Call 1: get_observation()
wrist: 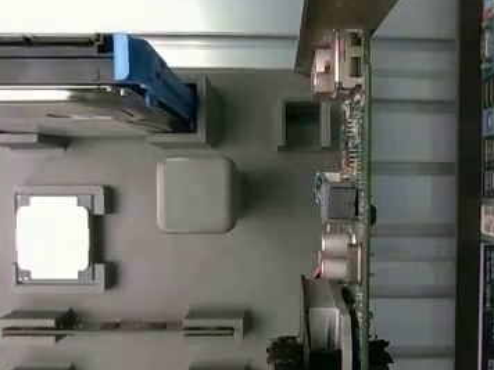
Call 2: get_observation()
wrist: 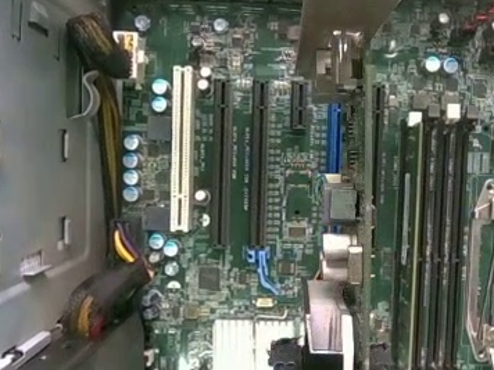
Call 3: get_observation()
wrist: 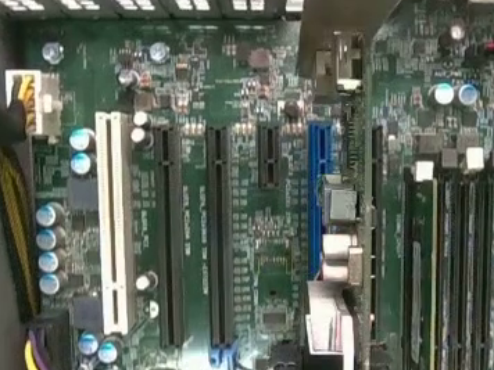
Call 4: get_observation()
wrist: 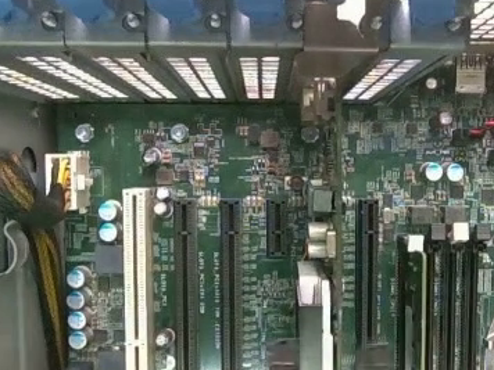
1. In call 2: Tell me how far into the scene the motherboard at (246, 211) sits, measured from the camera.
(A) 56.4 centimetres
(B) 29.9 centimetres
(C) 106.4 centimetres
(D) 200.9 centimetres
B
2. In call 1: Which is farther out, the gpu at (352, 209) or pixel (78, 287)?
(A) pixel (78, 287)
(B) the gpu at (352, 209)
A
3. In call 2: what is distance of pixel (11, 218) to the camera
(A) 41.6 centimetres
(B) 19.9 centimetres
B
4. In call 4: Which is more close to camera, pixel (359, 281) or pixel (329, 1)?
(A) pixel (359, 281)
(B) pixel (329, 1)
B
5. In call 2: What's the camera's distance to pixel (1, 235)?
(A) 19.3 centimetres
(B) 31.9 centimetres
A
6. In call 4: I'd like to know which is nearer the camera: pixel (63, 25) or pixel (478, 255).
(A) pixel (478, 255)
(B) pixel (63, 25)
B
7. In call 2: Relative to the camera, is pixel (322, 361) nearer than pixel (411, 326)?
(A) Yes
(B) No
A
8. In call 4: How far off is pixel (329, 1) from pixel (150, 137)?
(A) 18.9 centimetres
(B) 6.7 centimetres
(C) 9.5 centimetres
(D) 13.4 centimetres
D
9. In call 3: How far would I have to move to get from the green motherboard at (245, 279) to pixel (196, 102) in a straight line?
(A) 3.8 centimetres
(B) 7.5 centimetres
B
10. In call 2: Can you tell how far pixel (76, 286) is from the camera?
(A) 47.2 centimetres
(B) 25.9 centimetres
B
